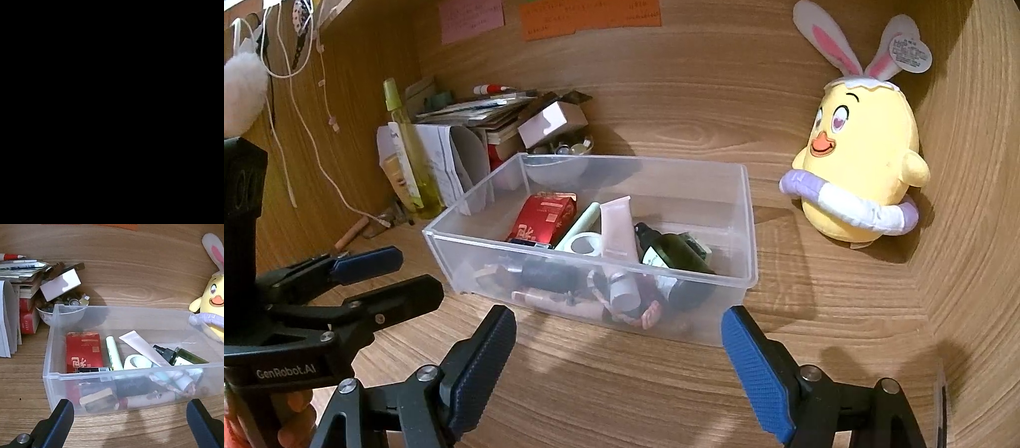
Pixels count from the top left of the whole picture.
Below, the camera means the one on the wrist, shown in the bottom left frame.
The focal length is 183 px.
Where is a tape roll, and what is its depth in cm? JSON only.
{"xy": [135, 363], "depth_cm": 27.3}
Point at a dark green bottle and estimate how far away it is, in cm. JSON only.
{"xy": [184, 356], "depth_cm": 27.4}
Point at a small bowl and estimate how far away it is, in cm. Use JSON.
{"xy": [65, 310], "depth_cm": 27.3}
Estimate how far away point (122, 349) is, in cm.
33.1
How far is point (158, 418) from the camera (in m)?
0.225
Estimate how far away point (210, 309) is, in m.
0.387
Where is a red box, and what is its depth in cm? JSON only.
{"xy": [82, 352], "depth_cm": 26.9}
